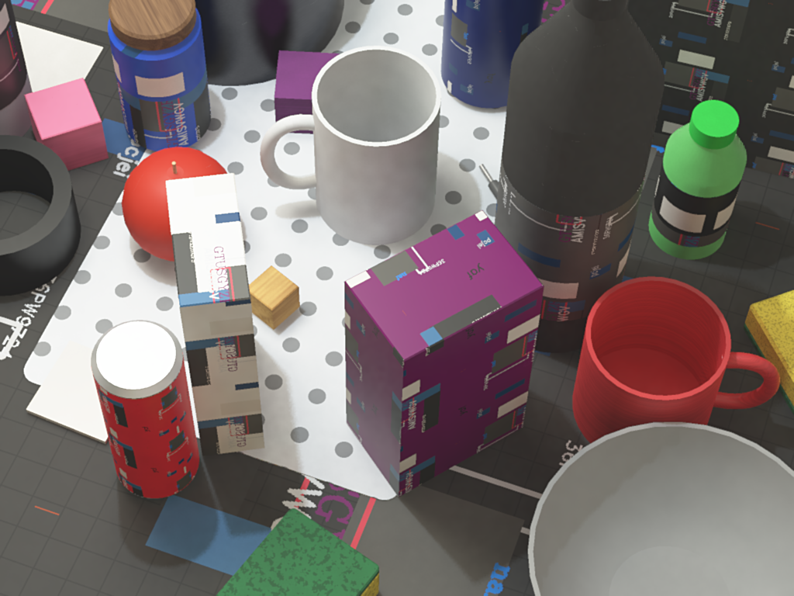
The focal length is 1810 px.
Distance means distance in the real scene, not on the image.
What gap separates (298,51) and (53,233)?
0.741ft

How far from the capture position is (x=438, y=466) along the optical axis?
3.746 feet

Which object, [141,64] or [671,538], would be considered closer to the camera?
[671,538]

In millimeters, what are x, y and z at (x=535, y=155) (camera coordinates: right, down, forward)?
(80, -82, 1043)

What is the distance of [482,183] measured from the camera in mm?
1280

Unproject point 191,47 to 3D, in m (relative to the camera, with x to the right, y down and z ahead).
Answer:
(-0.137, -0.167, 1.210)

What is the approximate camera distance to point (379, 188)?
1.195 m

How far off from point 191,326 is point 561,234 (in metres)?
0.232

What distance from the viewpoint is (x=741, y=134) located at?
4.148ft

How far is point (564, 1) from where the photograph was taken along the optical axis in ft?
4.515

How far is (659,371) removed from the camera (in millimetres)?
1194

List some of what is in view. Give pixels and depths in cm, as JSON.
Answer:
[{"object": "box", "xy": [215, 312], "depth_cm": 102.0}, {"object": "jar", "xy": [160, 71], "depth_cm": 121.0}]

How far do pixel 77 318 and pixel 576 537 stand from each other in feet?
1.198

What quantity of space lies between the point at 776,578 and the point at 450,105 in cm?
42.5

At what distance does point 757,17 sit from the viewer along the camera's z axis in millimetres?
1168

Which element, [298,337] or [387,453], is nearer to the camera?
[387,453]

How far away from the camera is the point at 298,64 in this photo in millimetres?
1286
